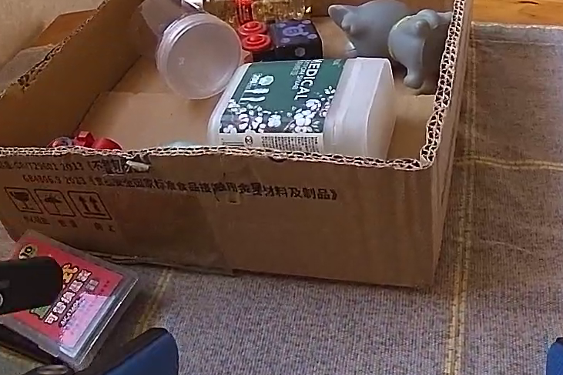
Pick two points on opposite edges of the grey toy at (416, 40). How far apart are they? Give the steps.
True span ~ 4.6 cm
Edge pixels: (406, 85), (424, 9)
Span in the image = sqrt((424 - 406)**2 + (85 - 9)**2) = 78 px
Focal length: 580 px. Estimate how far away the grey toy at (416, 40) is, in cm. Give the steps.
Distance = focal length * true span / span in the image = 580 * 4.6 / 78 = 34.2 cm
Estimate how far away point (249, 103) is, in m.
0.279
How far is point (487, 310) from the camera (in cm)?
25.2
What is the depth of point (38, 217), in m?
0.275
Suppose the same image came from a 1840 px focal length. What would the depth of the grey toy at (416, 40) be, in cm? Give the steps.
Distance = focal length * true span / span in the image = 1840 * 4.6 / 78 = 108.5 cm
